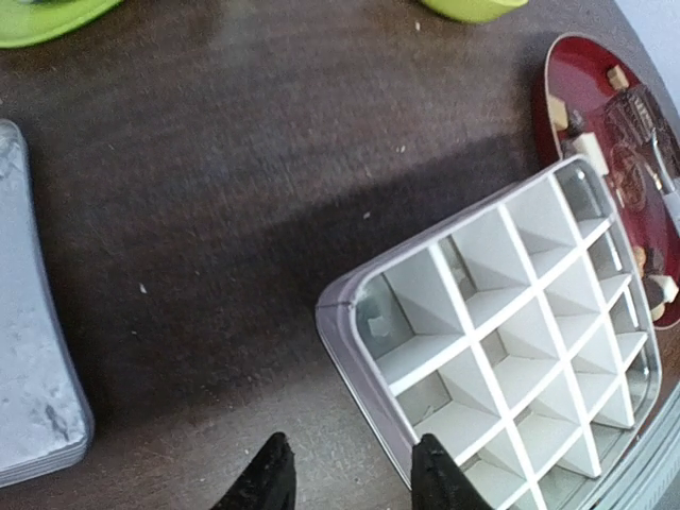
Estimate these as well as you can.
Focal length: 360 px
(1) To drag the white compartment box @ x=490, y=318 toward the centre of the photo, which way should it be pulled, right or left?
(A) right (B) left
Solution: (B)
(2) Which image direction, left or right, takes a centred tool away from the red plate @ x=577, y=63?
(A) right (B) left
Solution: (B)
